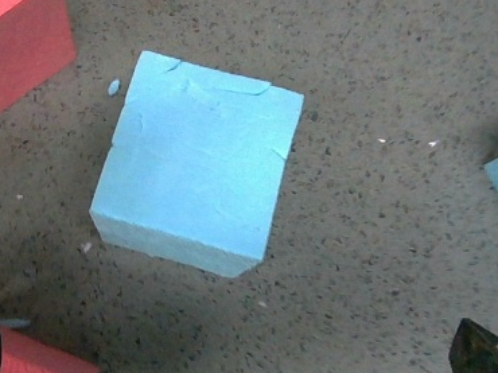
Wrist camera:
1. How far do the fingertips need to slide left or right to match up with the light sky-blue foam cube at pixel (191, 177) in centimetres?
0.4 cm left, more or less.
